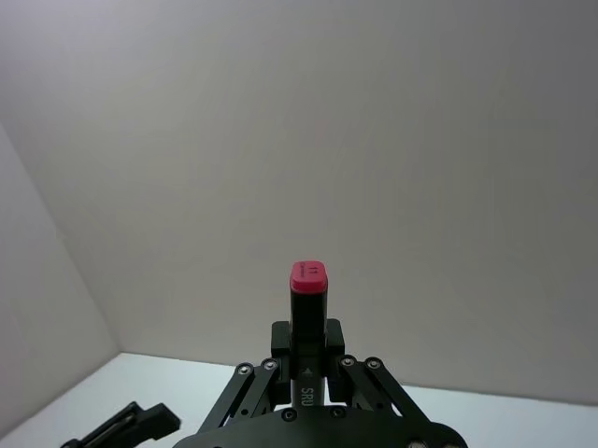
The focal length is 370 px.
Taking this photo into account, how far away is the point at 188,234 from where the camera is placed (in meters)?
0.572

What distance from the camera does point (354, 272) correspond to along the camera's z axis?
0.437m

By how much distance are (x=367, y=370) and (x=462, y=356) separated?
31.8cm

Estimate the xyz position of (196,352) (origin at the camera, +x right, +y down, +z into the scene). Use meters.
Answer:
(-0.195, 0.250, 0.714)

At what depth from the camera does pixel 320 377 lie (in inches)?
5.93

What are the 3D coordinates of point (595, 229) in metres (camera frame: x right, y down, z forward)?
(0.239, 0.004, 0.291)

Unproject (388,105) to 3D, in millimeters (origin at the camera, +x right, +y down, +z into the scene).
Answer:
(84, -110, 338)

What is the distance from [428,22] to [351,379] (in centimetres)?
28.3

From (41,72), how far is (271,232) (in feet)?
1.596

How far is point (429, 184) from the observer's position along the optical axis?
1.141 ft

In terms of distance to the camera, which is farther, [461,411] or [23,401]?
[23,401]

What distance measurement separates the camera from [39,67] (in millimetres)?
603

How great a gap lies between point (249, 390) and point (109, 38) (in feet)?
1.735

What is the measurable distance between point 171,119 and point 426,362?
1.470 feet

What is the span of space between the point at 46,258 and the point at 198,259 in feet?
1.265

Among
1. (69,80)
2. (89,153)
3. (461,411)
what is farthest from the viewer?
(89,153)

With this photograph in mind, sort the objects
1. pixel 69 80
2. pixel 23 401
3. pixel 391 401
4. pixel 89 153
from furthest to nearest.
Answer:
pixel 23 401 → pixel 89 153 → pixel 69 80 → pixel 391 401

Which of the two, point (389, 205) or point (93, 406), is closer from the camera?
point (389, 205)

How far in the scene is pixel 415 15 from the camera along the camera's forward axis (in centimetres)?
29.6

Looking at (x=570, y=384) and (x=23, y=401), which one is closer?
(x=570, y=384)

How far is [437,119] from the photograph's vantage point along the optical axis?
0.320m

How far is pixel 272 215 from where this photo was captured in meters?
0.469

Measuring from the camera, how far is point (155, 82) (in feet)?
1.577
